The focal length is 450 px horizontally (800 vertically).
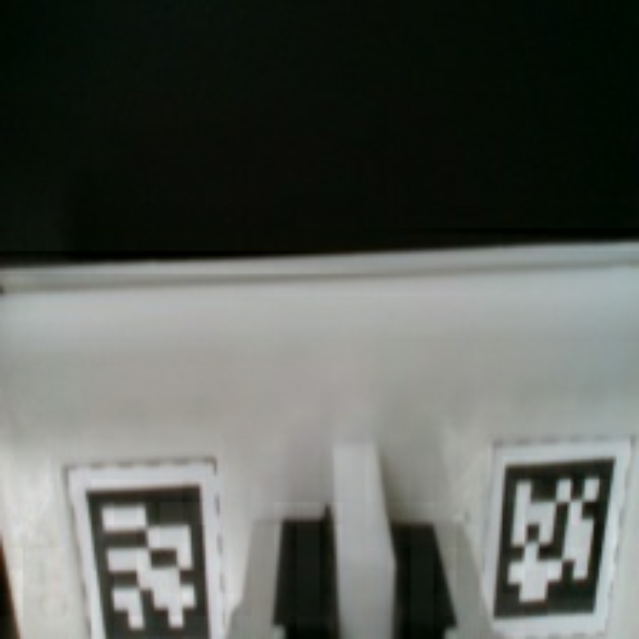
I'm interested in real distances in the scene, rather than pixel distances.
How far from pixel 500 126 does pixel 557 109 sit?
13 mm

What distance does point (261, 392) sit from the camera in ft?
0.347

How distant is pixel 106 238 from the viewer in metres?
0.103

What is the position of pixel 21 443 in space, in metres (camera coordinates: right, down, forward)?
(-0.071, 0.017, 0.107)

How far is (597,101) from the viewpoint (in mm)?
101

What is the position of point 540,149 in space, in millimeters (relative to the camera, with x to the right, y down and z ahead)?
(49, -21, 103)

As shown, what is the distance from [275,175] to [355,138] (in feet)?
0.061

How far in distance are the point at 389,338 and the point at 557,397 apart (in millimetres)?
41

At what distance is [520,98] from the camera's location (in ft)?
0.329

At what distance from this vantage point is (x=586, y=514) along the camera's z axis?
0.112 m

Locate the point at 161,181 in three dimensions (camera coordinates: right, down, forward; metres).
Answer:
(-0.036, -0.017, 0.101)

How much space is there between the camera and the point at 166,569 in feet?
0.369

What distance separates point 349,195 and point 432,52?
0.97 inches

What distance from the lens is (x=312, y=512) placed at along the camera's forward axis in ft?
0.363

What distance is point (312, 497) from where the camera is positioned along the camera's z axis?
0.361 ft

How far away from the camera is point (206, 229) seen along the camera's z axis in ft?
0.340

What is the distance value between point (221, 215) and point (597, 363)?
9.0 centimetres
